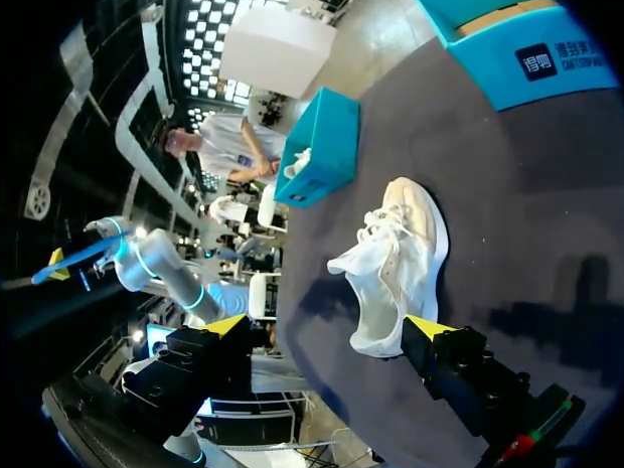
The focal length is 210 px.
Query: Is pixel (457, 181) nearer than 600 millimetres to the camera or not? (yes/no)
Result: Yes.
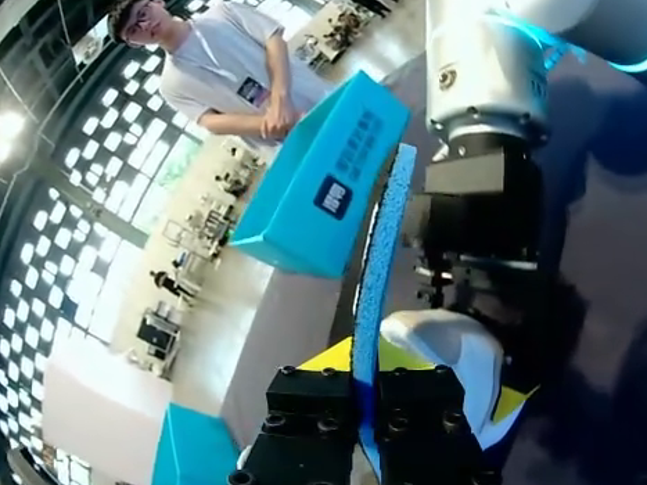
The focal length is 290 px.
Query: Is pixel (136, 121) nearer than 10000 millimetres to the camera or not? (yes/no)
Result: Yes.
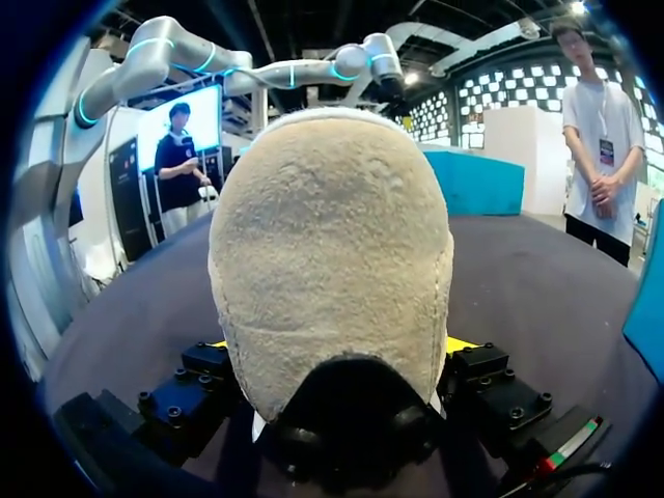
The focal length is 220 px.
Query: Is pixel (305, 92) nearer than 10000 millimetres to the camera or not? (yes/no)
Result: Yes.
